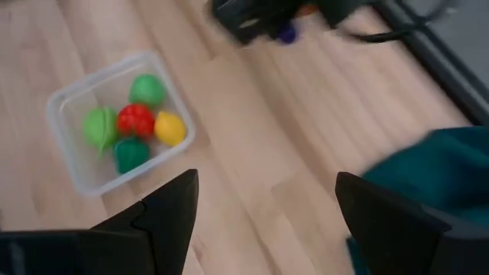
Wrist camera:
To find the yellow lemon in a copy of this photo rotated 180 degrees, should you look on the left or right?
right
Pulling the yellow lemon to centre it in the picture: is the trailing edge its left or right side?
left
